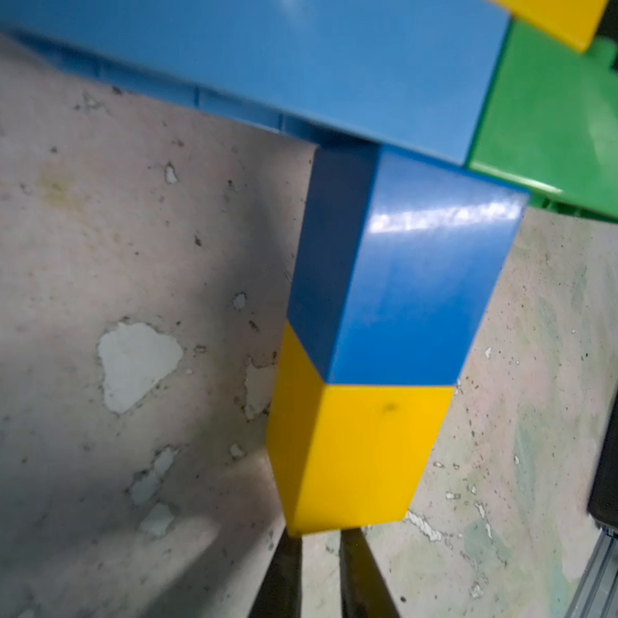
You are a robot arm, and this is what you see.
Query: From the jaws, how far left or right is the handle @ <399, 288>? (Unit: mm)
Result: Right: 14 millimeters
